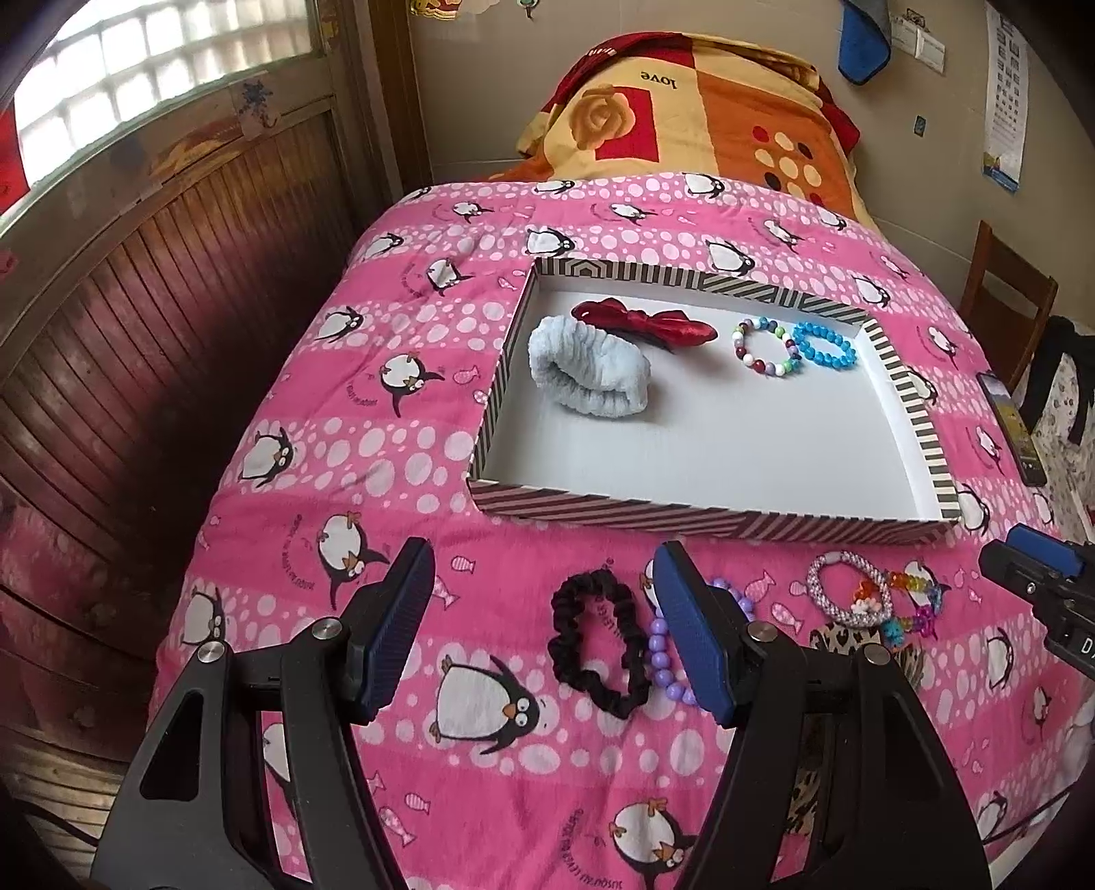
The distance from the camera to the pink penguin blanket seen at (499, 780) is 0.156 metres.
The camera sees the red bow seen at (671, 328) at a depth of 0.277 metres.
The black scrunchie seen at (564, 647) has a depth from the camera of 0.188 metres.
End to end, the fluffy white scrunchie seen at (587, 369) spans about 0.080 metres.
